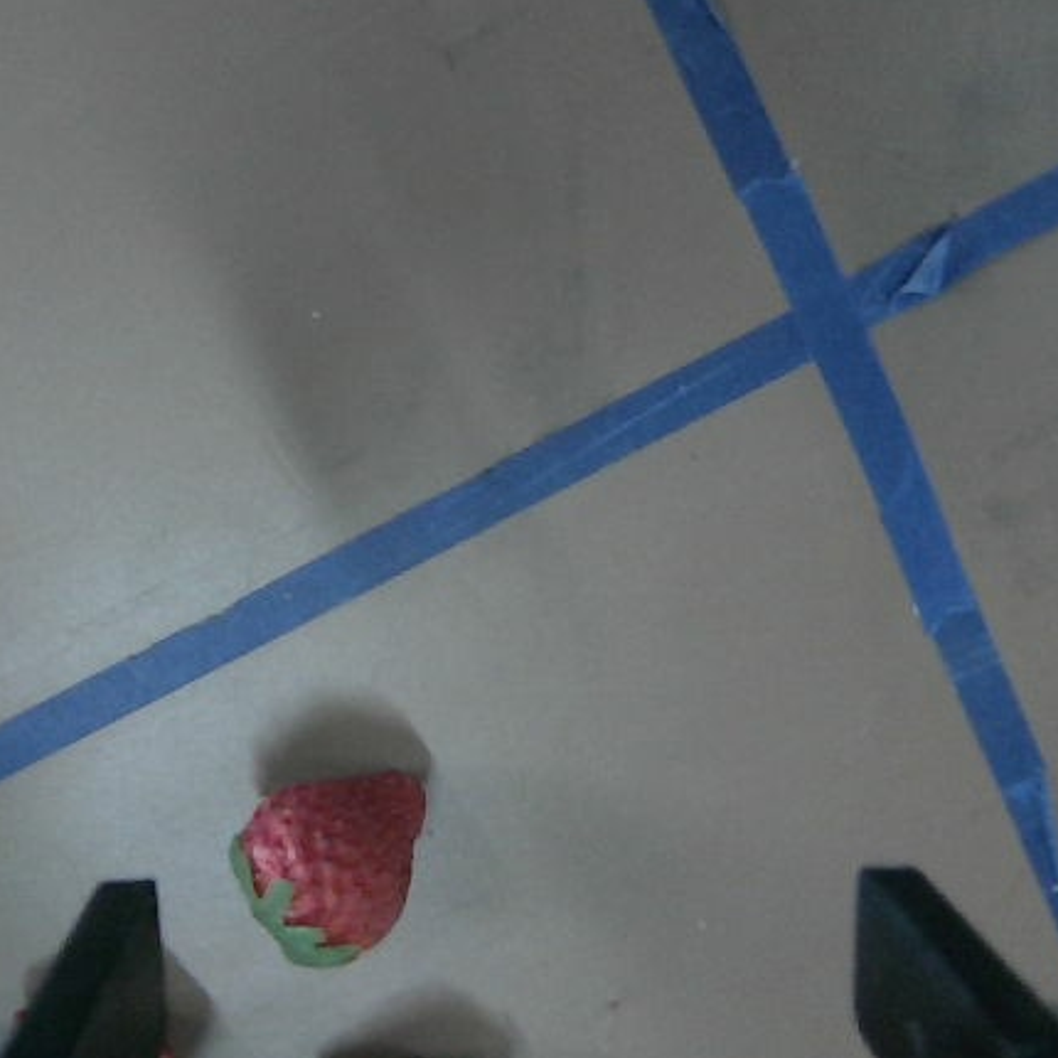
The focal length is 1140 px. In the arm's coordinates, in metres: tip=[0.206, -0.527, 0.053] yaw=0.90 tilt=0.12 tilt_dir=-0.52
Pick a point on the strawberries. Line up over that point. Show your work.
Strawberries: at (330, 862)
Spot straight below the gripper: (476, 729)
Gap right in the picture ~ -0.026 m
Gap up in the picture ~ -0.011 m
Picture right, in the arm's axes = (cos(yaw), sin(yaw)) = (cos(0.90), sin(0.90)) = (0.622, 0.783)
Picture up, in the arm's axes = (-sin(yaw), cos(yaw)) = (-0.783, 0.622)
Move = gap right * picture right + gap up * picture up = -0.026 * (0.622, 0.783) + (-0.011) * (-0.783, 0.622) = (-0.008, -0.027) m
New position = tip + move = (0.206, -0.527) + (-0.008, -0.027) = (0.198, -0.554) m
Distance to move = sqrt((-0.008)**2 + (-0.027)**2) = 0.028 m
Lined up before moving (within 0.02 m)? 0.028 >= 0.02, so no
